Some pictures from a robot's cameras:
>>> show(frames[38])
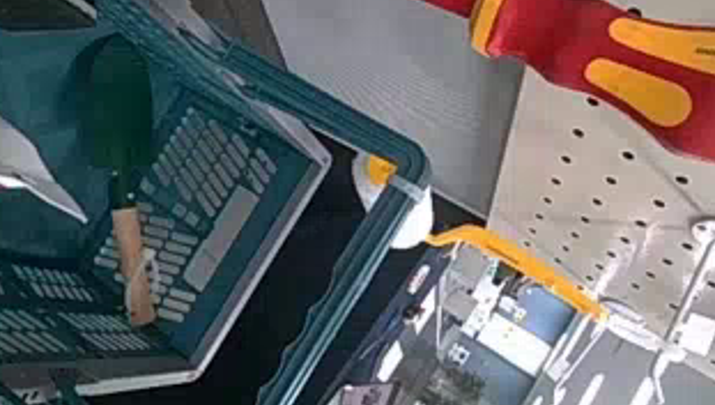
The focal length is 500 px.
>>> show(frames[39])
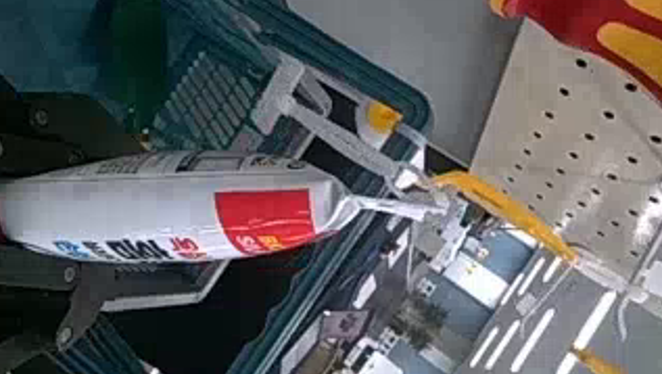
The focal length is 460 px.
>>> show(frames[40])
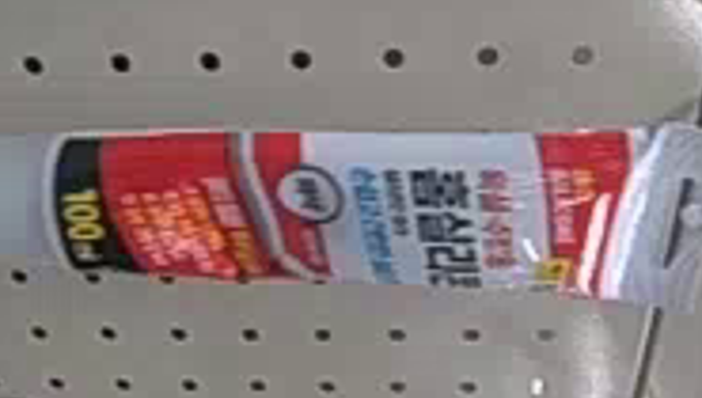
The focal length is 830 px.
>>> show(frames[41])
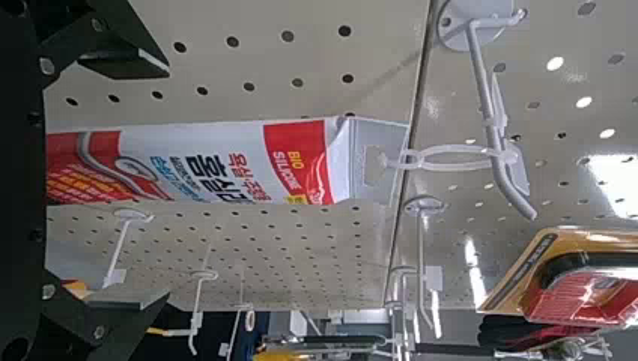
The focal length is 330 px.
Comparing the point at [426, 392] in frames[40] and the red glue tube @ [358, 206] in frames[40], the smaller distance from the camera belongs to the red glue tube @ [358, 206] in frames[40].
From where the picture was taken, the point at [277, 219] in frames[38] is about 37.9 cm away.
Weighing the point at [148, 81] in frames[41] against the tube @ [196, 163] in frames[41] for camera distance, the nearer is the tube @ [196, 163] in frames[41].
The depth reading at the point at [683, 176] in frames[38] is 26.7 cm.
